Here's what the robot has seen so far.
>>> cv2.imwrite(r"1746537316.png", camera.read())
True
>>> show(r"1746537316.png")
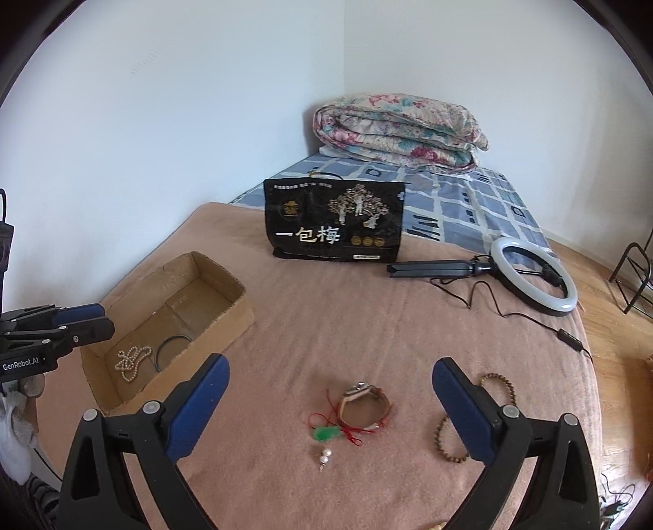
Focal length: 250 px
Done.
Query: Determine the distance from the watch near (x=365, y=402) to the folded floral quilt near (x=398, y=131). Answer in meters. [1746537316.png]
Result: around 0.994 m
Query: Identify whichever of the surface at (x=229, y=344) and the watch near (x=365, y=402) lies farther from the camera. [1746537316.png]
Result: the surface at (x=229, y=344)
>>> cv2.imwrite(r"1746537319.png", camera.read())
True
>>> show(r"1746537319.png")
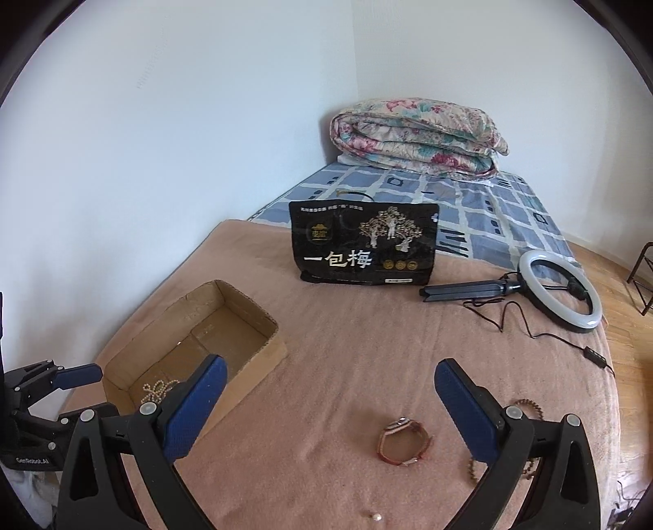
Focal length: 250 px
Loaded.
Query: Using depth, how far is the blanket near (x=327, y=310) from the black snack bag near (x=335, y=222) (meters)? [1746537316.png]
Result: around 0.150 m
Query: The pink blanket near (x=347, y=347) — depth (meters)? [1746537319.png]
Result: around 0.346 m
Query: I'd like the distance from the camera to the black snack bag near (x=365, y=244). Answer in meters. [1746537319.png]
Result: around 0.397 m
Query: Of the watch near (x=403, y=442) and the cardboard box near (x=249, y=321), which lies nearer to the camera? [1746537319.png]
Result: the watch
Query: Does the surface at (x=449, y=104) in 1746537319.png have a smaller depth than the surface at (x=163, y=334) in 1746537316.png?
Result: nope
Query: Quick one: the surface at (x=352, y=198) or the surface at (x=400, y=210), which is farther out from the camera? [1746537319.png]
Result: the surface at (x=352, y=198)
